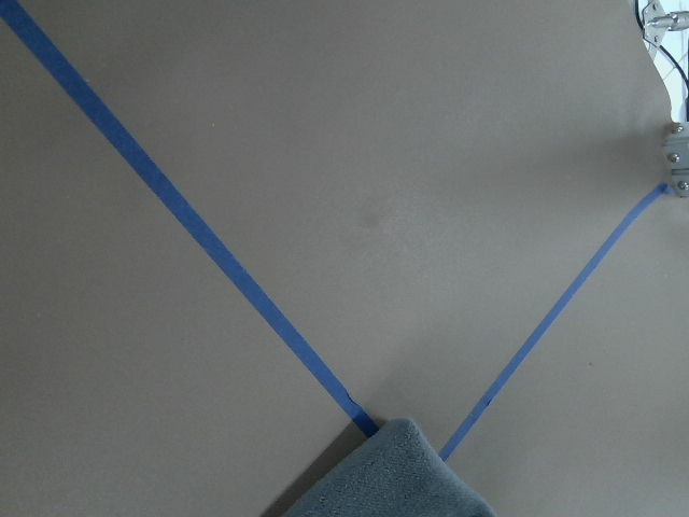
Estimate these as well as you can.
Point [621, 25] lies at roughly 16.6 inches from the camera.
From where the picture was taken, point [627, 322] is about 18.4 inches away.
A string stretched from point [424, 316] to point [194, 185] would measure 7.1 inches.
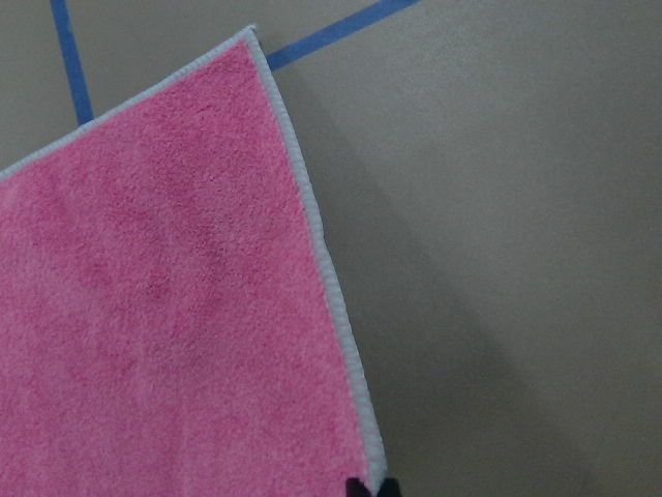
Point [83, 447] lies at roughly 8.8 inches from the camera.
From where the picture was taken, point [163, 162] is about 9.5 inches away.
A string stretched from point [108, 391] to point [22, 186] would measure 4.9 inches.
